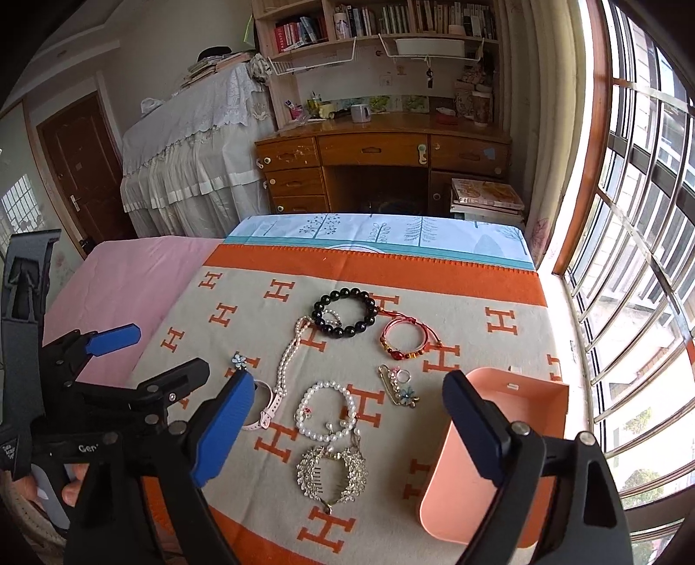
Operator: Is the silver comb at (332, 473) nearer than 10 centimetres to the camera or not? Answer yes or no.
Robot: no
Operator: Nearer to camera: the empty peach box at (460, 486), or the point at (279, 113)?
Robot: the empty peach box at (460, 486)
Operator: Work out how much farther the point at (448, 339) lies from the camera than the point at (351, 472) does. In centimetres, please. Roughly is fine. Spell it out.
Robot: nine centimetres
